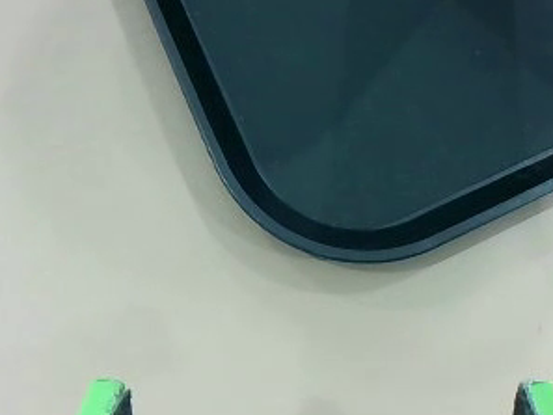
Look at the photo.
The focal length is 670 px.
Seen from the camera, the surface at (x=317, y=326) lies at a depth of 0.248 m.
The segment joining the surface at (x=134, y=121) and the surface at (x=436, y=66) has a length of 0.125 m.
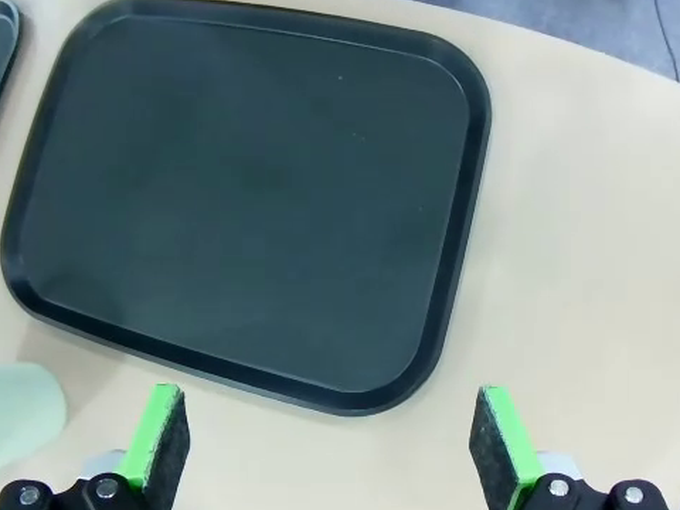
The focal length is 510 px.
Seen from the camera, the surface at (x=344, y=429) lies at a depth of 0.336 m.
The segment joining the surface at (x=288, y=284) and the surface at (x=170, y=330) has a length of 0.091 m.
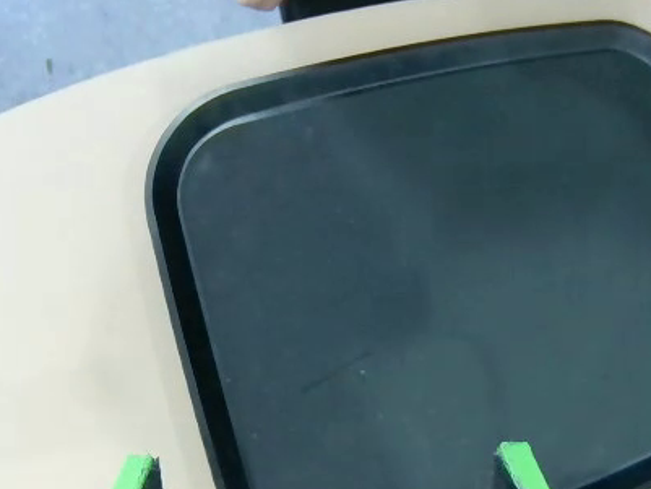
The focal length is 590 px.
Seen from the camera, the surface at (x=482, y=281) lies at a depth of 0.293 m.
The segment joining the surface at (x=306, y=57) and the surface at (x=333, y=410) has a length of 0.193 m.
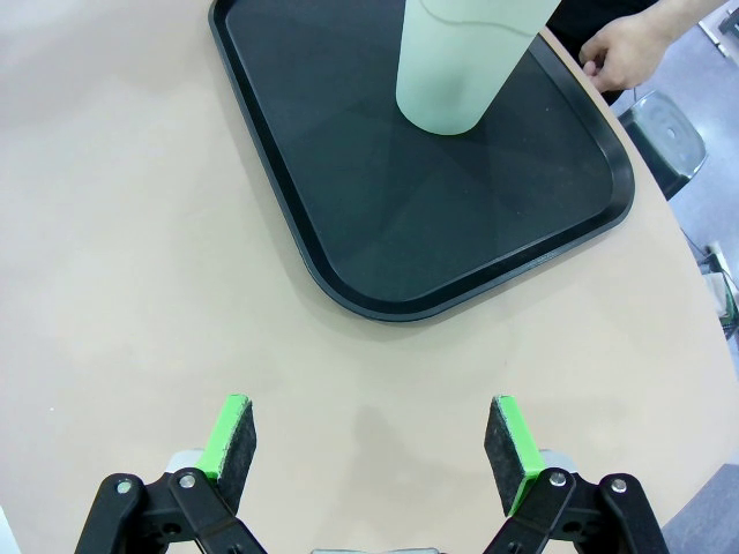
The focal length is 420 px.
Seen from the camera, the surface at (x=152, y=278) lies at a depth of 0.249 m.
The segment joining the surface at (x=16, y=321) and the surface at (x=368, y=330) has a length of 0.265 m.
